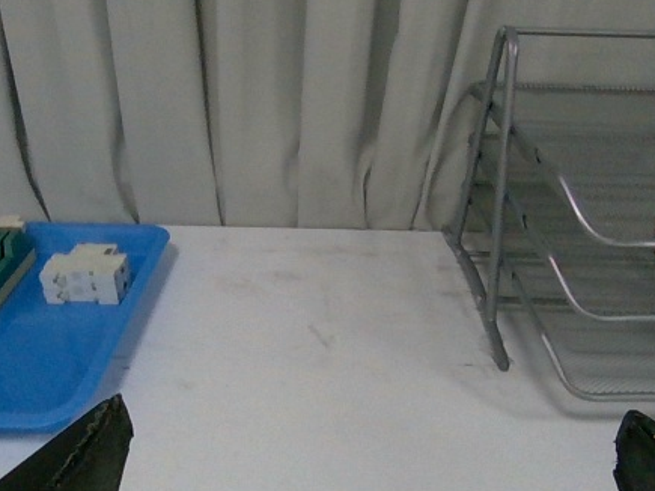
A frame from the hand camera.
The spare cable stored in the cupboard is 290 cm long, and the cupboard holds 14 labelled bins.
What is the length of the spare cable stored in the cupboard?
290 cm
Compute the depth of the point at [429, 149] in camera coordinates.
70.5 centimetres
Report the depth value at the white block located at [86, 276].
58.0 centimetres
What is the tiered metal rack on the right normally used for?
Holding and organising items
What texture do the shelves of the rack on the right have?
A wire mesh texture
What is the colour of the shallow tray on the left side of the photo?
The shallow tray is blue.
